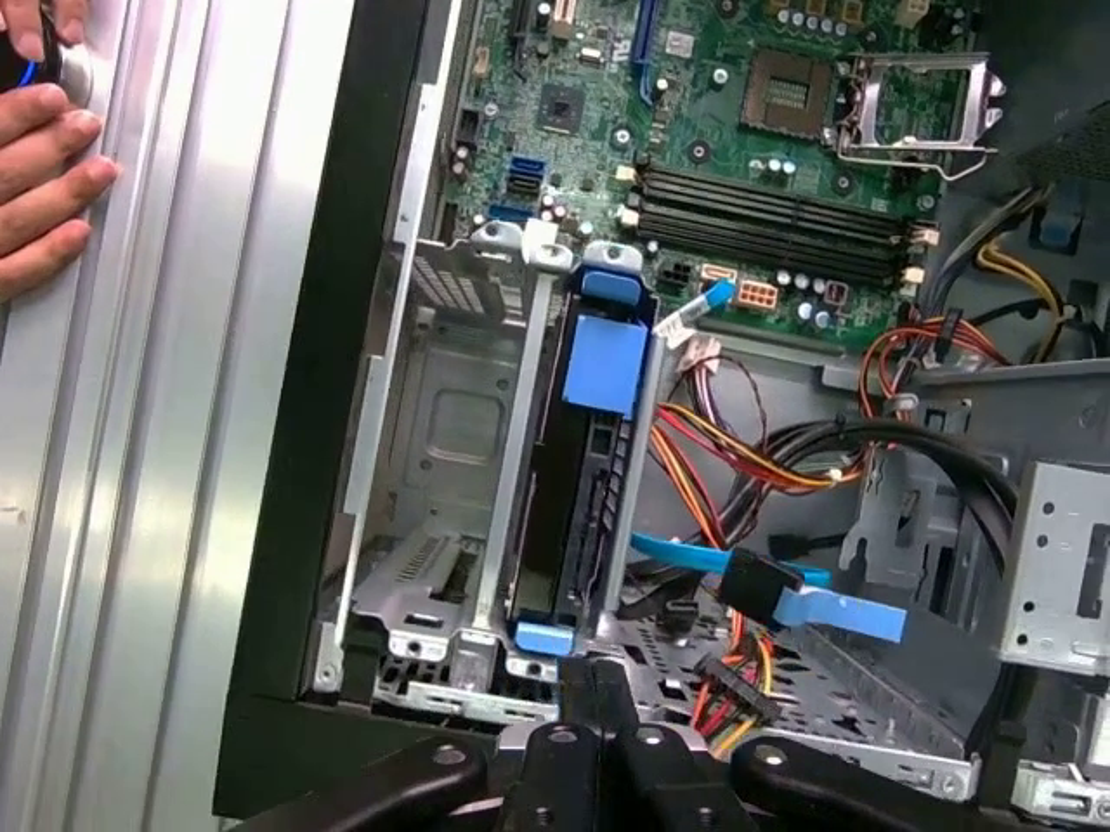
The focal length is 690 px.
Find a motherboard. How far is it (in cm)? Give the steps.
Position in the image: (661, 125)
Edge pixels: (460, 100), (942, 183)
Size in the image = √((942 − 460)² + (183 − 100)²) = 489 px
True size ≈ 24.6 cm
Depth = focal length × true size / size in the image = 690 × 24.6 / 489 = 34.7 cm
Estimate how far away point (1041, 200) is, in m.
0.345
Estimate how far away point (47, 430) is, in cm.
35.2
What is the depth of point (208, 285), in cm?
35.4
